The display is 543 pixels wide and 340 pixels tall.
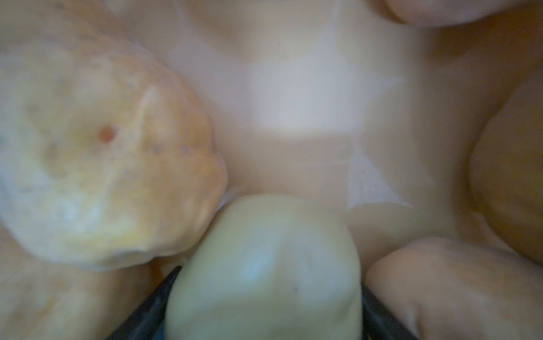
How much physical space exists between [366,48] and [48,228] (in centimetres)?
11.4

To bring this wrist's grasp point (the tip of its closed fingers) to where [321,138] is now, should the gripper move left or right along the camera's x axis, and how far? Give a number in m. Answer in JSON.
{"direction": "right", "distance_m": 0.026}

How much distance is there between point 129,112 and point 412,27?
10.4 centimetres

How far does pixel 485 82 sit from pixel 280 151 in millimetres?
84

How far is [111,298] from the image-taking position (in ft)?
0.231

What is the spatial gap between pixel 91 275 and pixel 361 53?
128 millimetres

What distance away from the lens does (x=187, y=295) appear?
0.063 m

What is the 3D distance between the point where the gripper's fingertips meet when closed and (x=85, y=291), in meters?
0.069

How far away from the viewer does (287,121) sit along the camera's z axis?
0.269 feet

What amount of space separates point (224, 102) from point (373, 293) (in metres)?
0.092

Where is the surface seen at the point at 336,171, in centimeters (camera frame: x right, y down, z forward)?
(3.4, 0.1, 8.5)

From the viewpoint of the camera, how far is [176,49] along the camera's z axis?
80mm

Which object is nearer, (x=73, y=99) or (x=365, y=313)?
(x=73, y=99)

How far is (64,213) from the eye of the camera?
0.145 feet

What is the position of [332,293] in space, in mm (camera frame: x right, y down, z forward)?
(23, 37, 61)

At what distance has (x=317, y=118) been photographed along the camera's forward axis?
8.1 centimetres

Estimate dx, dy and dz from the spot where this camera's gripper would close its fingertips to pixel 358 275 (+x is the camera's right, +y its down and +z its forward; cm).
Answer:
(3.5, -1.4, -2.6)

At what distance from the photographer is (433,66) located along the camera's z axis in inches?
2.97

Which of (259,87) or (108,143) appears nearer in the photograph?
(108,143)

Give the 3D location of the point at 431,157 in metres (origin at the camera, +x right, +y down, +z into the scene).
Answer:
(0.074, -0.004, 0.082)

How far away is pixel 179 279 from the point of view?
0.227 feet

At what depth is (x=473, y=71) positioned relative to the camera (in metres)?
0.074

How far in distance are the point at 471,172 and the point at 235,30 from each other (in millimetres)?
107

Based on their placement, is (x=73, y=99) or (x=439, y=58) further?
(x=439, y=58)
